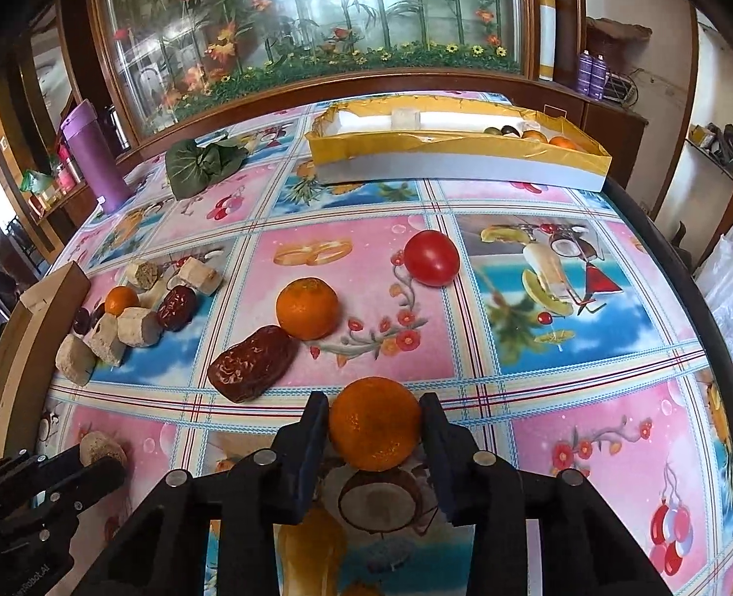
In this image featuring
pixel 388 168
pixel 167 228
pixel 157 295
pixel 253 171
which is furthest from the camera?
pixel 253 171

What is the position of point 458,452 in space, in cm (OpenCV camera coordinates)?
(2.7, 4.5, 7.8)

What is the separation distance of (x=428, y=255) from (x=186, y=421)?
15.8cm

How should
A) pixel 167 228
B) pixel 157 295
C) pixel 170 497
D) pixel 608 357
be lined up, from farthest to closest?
pixel 167 228, pixel 157 295, pixel 608 357, pixel 170 497

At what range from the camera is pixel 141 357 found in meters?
0.163

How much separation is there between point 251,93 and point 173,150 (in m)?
1.010

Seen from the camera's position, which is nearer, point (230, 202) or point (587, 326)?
point (587, 326)

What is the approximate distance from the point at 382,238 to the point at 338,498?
159 millimetres

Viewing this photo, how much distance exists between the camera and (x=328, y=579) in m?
0.079

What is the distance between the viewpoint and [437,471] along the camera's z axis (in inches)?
3.01

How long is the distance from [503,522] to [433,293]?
0.429ft

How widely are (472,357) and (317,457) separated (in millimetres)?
89

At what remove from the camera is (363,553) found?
0.086 m

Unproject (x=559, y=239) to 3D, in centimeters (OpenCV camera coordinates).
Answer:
(14.2, -4.6, 18.7)

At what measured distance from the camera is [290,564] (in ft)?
0.275

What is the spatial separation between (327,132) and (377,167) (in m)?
0.114

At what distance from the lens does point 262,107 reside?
1.001 metres

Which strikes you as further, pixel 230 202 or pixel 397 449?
pixel 230 202

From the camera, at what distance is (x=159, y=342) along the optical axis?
17.0 centimetres

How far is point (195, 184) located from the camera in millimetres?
310

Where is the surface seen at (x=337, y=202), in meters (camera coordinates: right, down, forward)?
(-0.024, -0.079, 0.240)

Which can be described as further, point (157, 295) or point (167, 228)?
point (167, 228)

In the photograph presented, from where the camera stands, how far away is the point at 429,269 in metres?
0.158
